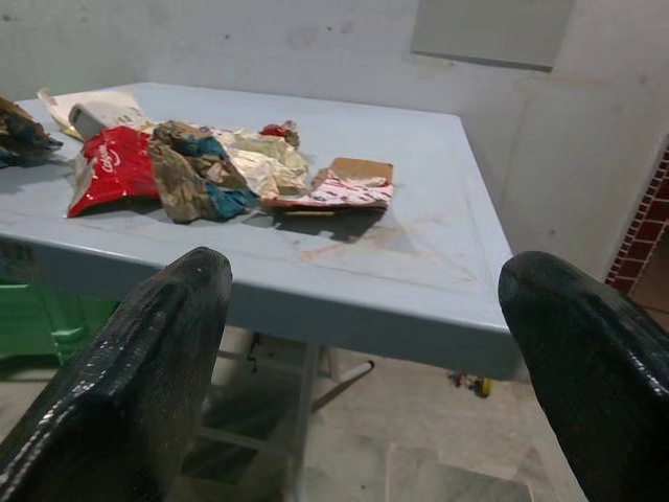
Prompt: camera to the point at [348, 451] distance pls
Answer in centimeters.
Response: 102.7cm.

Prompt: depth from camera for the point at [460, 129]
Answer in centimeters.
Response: 84.3cm.

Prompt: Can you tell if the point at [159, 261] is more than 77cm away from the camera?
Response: No.

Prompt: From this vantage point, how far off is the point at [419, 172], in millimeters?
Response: 566mm.

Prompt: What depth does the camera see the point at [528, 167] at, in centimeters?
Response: 99.3cm.

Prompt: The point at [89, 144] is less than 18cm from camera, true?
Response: No.

